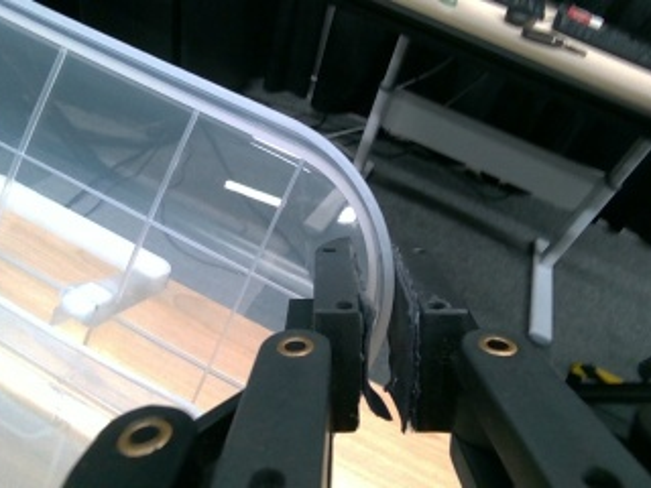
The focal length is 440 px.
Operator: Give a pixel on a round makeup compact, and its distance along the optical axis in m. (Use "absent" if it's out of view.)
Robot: absent
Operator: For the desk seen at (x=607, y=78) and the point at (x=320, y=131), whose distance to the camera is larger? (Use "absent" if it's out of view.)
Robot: The point at (x=320, y=131).
